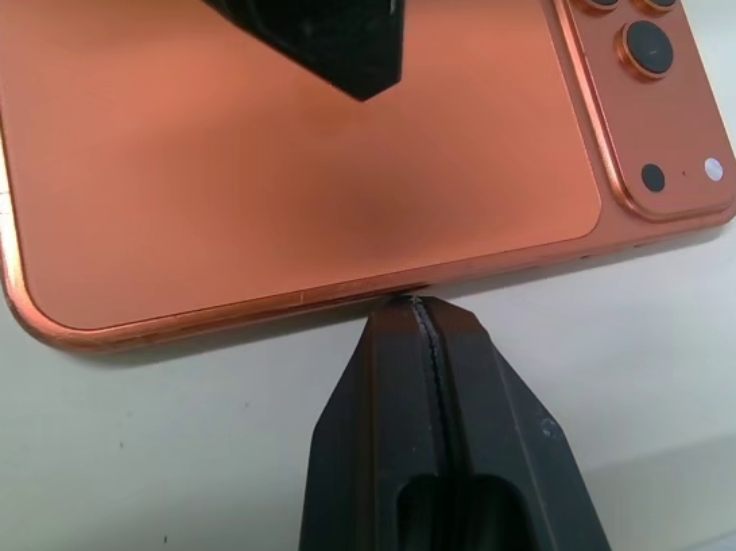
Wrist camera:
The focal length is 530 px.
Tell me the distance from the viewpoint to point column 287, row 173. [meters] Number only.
0.089

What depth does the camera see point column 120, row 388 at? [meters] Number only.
0.086

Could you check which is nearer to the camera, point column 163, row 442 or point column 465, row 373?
point column 465, row 373

